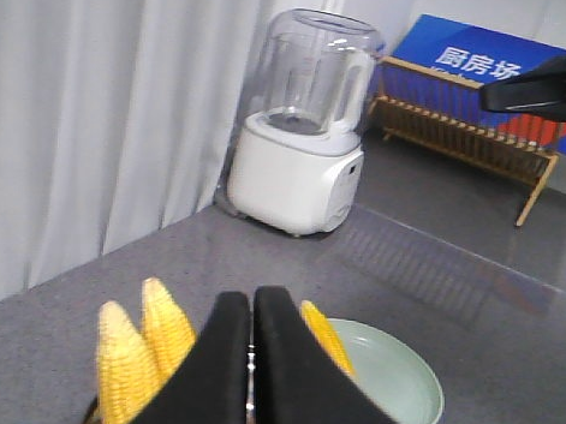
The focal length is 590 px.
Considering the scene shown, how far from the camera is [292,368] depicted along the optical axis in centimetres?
8.7

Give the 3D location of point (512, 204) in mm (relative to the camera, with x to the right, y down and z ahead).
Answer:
(532, -18, 1426)

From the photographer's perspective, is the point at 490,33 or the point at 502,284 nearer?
the point at 502,284

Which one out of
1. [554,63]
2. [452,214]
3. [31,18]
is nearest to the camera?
[554,63]

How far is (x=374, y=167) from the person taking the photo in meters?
1.463

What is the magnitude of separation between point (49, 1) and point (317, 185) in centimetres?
51.4

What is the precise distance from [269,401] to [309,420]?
1.5 centimetres

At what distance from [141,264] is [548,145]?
3.038 ft

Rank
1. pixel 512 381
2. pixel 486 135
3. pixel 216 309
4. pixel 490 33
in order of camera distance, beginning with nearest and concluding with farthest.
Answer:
pixel 216 309 → pixel 512 381 → pixel 486 135 → pixel 490 33

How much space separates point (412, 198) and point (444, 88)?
0.257 metres

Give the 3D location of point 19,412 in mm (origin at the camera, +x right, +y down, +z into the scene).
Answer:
(-261, 199, 591)

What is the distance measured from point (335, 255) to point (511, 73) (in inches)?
29.80

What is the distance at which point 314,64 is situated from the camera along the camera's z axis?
98.2 cm

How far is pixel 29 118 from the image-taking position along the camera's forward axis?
26.03 inches

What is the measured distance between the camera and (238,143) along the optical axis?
1.026 m

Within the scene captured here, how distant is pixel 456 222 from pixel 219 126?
56.0 centimetres

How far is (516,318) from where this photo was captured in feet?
3.182

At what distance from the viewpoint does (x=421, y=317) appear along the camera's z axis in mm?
911

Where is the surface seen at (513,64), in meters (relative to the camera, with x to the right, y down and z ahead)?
(0.560, -0.361, 1.475)

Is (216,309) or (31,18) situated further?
(31,18)

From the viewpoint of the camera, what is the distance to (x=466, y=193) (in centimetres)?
143.5

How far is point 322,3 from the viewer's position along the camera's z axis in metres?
1.136

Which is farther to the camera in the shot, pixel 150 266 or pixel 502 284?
pixel 502 284
